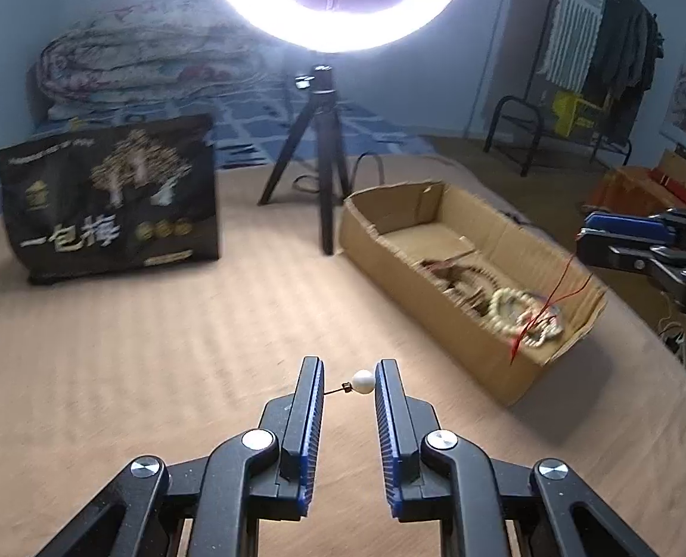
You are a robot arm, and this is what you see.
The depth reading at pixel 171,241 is 33 cm.
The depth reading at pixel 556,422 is 26 cm.
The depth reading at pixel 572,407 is 28 cm.
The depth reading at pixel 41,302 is 28 cm.
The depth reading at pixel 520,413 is 27 cm.
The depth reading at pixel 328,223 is 41 cm.
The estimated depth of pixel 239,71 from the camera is 96 cm.
